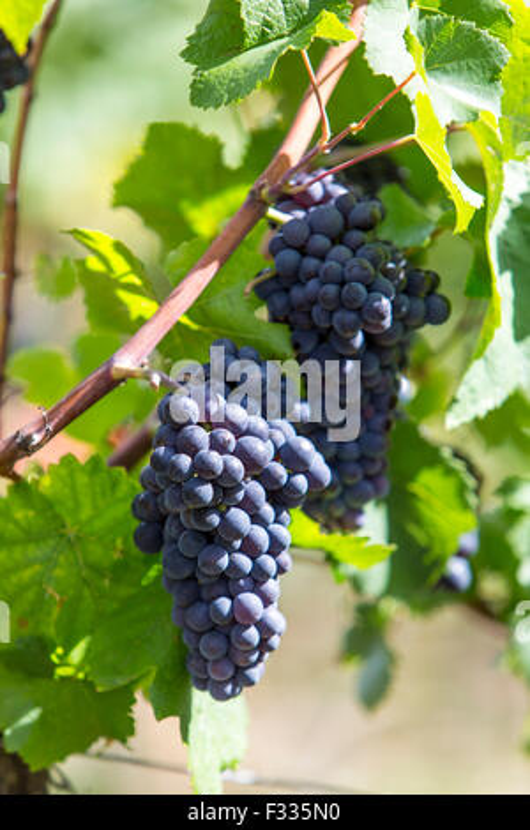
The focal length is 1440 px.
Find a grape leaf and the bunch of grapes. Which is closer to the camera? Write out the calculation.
Grape leaf: at (421, 511), depth ≈ 80.2 cm
Bunch of grapes: at (225, 525), depth ≈ 59.9 cm
Depths: 59.9 < 80.2
Answer: bunch of grapes
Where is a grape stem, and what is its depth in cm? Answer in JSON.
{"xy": [143, 375], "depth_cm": 58.8}
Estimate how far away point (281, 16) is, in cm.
61.3
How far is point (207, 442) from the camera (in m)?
0.596
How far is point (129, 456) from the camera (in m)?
0.778
